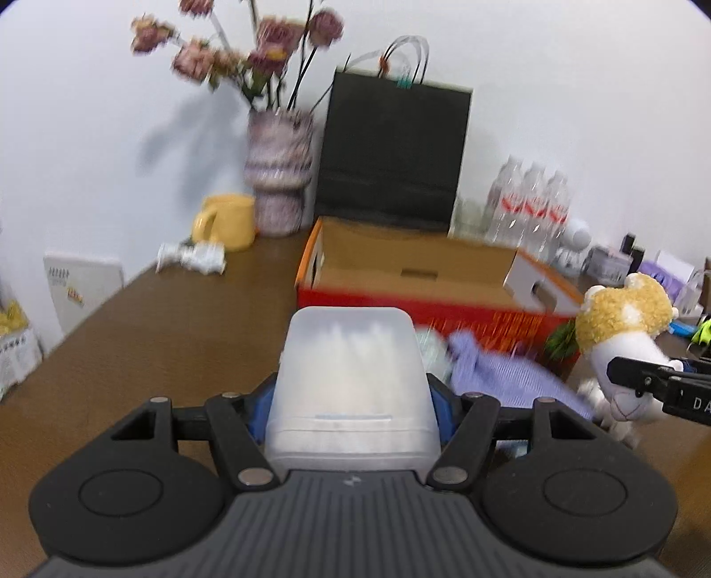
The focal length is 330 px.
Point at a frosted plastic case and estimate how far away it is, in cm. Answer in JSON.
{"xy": [351, 406], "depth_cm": 10.3}
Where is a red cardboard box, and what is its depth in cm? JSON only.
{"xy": [450, 283], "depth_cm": 51.2}
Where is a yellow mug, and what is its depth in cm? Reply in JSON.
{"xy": [225, 219], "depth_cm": 50.5}
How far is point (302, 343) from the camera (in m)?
0.130
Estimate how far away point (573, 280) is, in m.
0.640
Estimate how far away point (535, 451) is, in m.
0.061
